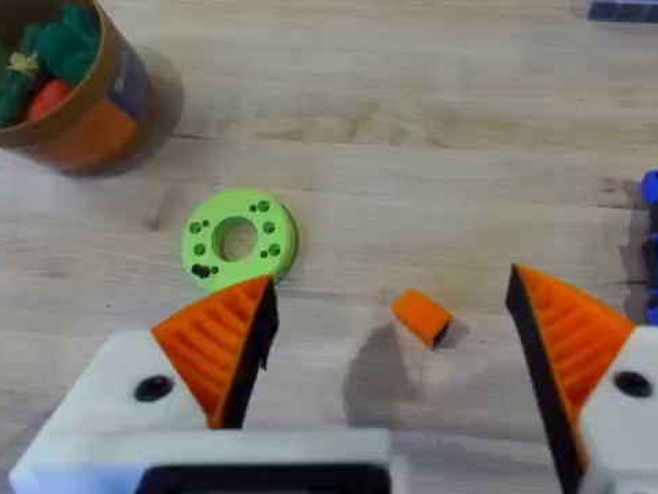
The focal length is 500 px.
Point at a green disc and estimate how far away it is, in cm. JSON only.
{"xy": [239, 206], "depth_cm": 40.7}
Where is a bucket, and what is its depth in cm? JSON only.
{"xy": [87, 136], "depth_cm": 39.2}
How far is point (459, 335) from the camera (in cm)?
38.3
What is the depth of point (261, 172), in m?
0.44
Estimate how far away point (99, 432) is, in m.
0.10
